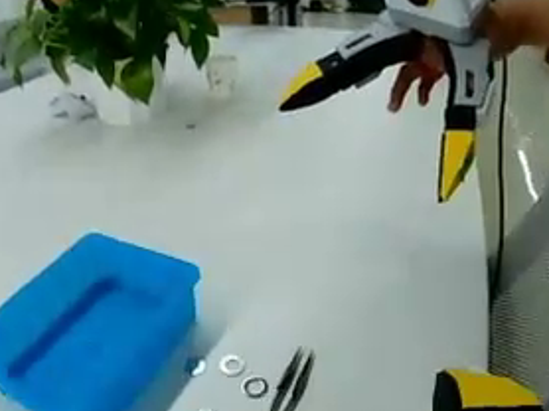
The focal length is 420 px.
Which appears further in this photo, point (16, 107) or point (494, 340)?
point (16, 107)

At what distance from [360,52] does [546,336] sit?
0.995ft

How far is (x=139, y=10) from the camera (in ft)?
1.772

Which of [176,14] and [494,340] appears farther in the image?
[176,14]

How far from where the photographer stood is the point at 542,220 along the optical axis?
0.358m

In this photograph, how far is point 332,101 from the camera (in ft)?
2.781

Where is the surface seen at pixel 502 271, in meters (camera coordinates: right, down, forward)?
(0.247, 0.071, 0.397)

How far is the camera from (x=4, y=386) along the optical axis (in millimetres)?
210

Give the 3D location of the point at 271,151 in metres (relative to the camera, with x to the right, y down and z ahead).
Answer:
(-0.004, -0.083, 0.636)

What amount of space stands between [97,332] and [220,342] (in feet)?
0.346

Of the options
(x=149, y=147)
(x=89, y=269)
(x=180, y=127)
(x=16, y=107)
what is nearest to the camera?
(x=89, y=269)

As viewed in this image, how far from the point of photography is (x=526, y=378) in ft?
0.982

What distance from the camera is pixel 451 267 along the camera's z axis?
406 millimetres

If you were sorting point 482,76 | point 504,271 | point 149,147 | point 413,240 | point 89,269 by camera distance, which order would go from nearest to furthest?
point 482,76 → point 89,269 → point 504,271 → point 413,240 → point 149,147

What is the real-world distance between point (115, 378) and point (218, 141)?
0.477 metres

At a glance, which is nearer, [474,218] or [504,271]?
[504,271]

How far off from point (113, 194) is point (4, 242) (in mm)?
158

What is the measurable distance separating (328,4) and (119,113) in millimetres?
6245

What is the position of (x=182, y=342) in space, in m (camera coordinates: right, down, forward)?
(-0.072, 0.113, 0.322)

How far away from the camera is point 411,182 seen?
55.6 centimetres

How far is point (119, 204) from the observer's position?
0.498 meters

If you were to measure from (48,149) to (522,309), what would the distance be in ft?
2.395

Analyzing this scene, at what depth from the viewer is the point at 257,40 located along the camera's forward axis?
1.441m
